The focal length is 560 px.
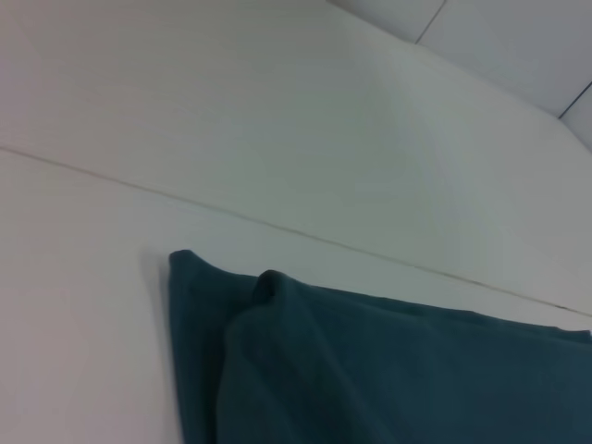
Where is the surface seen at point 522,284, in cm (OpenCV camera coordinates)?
(21.4, 5.4, 52.4)

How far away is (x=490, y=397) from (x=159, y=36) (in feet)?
1.31

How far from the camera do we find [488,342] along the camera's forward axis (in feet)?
1.37

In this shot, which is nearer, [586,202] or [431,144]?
[431,144]

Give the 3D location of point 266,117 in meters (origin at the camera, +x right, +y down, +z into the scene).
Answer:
(-0.021, -0.097, 0.504)

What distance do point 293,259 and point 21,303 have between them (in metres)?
0.17

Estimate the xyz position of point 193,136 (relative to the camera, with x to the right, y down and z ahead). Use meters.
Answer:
(-0.072, -0.067, 0.419)

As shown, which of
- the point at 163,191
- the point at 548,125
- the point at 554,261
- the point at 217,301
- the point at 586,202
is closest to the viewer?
the point at 217,301

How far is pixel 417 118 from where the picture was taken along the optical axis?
0.71 metres

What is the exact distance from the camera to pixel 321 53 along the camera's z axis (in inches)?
27.84

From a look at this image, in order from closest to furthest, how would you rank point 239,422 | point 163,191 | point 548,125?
1. point 239,422
2. point 163,191
3. point 548,125

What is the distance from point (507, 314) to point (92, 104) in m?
0.36

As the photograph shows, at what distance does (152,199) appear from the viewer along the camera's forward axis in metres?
0.34

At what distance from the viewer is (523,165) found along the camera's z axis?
2.637 feet

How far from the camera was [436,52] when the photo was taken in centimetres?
100.6

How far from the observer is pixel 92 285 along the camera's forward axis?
27.7 cm

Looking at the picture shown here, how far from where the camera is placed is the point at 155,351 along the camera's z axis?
26.8 cm

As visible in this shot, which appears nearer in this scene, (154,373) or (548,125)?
(154,373)

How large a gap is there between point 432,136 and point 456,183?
0.313 ft

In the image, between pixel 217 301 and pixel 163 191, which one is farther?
pixel 163 191

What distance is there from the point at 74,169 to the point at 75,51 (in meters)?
0.14

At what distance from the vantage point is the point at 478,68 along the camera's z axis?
1046 mm

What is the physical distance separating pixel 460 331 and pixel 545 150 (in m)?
0.63
